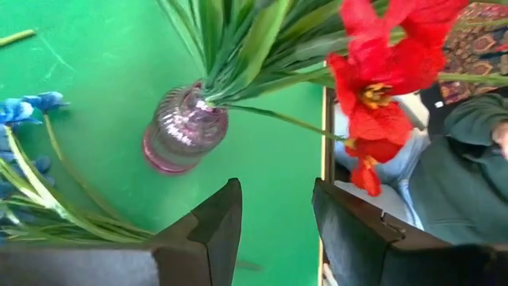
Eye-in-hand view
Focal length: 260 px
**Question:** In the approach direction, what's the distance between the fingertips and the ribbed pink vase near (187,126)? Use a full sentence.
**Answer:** Counting only the direction the gripper points, the ribbed pink vase near (187,126) is ahead of the jaw tips by 9.3 centimetres.

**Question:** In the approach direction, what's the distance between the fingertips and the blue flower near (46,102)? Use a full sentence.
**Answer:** Counting only the direction the gripper points, the blue flower near (46,102) is ahead of the jaw tips by 12.0 centimetres.

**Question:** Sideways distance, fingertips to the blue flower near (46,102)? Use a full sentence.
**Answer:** I need to move sideways to line up with the blue flower near (46,102), and the move is 19.1 centimetres to the left.

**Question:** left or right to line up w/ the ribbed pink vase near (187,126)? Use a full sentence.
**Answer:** To reach the ribbed pink vase near (187,126), the hand has to go left.

